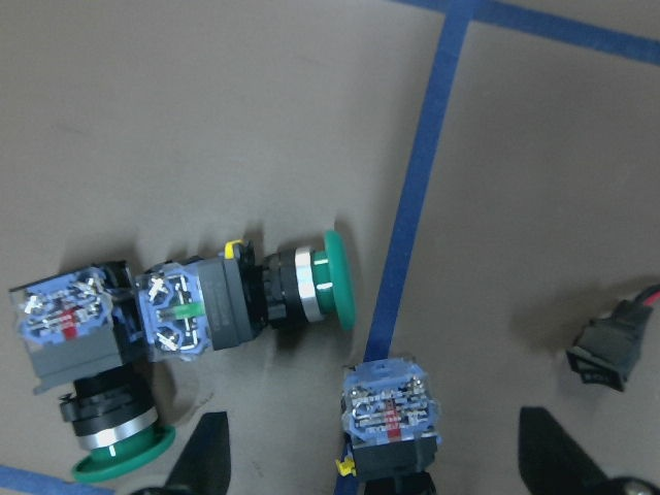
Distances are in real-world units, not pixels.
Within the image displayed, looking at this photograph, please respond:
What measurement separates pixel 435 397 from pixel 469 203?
8.5 cm

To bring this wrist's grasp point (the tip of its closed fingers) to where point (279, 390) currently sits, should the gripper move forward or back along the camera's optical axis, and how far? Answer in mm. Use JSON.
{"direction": "forward", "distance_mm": 47}

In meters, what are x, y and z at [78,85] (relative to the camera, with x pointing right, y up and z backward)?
(-0.105, 0.068, -0.198)

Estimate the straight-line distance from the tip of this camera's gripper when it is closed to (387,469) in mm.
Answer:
32

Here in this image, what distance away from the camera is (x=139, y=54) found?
19.7 centimetres

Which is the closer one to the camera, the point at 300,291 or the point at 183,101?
the point at 300,291

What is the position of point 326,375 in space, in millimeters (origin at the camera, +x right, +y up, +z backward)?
(-3, -55, -207)

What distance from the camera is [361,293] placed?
20.5 centimetres

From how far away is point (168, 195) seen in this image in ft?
0.66

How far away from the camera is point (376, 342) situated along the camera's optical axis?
0.21 metres

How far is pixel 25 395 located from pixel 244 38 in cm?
17.9

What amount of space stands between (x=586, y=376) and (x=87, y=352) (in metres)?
0.19

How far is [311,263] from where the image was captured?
175 mm

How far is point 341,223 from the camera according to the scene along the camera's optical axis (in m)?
0.20

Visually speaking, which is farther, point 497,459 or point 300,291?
point 497,459

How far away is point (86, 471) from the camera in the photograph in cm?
17.3

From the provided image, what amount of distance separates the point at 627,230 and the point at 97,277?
0.705ft

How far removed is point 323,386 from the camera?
20.7 centimetres

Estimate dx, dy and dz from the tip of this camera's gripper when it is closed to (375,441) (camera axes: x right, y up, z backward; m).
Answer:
(0.004, -0.014, -0.018)

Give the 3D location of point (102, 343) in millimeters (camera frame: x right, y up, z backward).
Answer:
(-84, -34, -174)

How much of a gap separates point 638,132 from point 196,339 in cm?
19.9

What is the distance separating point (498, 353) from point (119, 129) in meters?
0.19

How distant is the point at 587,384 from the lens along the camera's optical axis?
8.19 inches

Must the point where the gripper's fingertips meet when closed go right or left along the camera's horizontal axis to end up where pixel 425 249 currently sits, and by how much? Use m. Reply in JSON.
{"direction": "right", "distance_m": 0.027}
